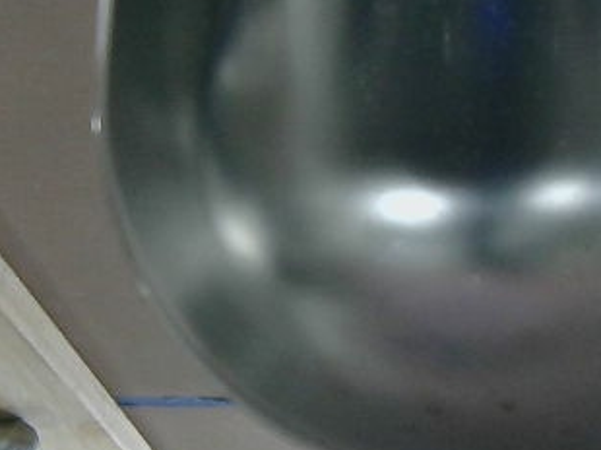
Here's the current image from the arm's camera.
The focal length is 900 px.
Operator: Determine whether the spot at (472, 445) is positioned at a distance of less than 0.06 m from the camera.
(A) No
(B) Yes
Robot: A
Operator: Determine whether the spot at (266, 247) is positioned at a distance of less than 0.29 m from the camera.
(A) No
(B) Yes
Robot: B
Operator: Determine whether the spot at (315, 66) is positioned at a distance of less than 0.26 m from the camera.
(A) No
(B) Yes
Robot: B
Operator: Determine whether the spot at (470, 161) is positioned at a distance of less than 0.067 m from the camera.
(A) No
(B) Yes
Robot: A
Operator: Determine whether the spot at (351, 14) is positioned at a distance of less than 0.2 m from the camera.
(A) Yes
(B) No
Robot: A
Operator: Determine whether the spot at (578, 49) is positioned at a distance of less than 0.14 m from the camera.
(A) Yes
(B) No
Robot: A
